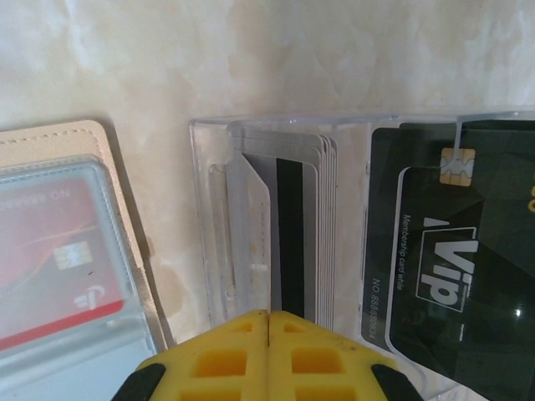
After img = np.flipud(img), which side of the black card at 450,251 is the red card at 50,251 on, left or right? left
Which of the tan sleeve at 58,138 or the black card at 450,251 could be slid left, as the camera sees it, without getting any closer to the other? the tan sleeve
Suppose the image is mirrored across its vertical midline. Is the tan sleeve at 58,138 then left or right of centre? right
